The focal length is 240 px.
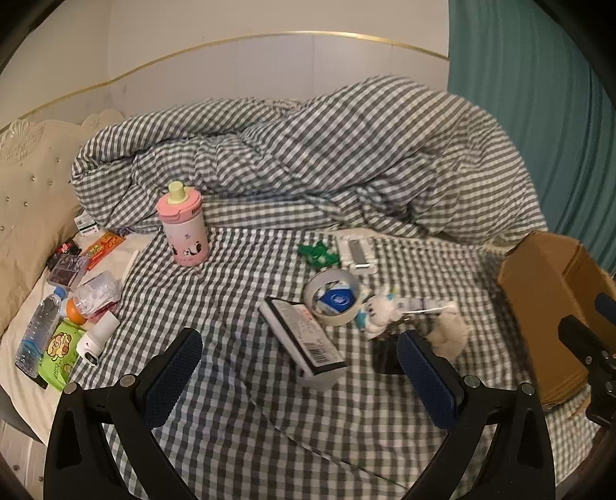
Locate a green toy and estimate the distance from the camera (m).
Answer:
[317,253], 0.405 m

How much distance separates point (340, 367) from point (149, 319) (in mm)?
304

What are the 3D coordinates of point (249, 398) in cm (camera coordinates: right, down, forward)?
(-6.0, 16.5, 25.3)

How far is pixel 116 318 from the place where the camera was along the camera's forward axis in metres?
0.30

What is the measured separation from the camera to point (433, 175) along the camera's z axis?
375mm

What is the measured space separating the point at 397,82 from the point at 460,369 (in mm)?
514

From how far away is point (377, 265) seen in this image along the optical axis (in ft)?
1.37

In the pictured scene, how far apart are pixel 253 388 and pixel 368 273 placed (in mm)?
266

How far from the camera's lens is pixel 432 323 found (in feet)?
1.06

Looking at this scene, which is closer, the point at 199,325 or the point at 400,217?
the point at 199,325

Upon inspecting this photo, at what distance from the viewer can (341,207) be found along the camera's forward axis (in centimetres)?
47.2

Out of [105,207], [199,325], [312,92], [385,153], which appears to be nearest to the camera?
[199,325]

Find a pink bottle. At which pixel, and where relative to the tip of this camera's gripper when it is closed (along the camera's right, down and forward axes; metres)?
(184, 227), offset (-0.196, -0.097, 0.243)

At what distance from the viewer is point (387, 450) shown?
192mm

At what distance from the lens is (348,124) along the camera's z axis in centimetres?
35.9

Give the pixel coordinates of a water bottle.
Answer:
[37, 332]

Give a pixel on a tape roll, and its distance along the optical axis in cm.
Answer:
(332, 294), 35.0 cm

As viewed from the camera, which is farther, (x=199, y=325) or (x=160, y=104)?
(x=160, y=104)

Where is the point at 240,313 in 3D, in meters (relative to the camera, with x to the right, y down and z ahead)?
(-0.088, 0.075, 0.344)

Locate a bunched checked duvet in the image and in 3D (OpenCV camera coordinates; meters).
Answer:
[327, 153], at (0.053, -0.200, 0.398)

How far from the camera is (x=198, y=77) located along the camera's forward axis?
92.2cm

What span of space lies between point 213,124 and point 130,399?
55.6cm

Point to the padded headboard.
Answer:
(27, 184)
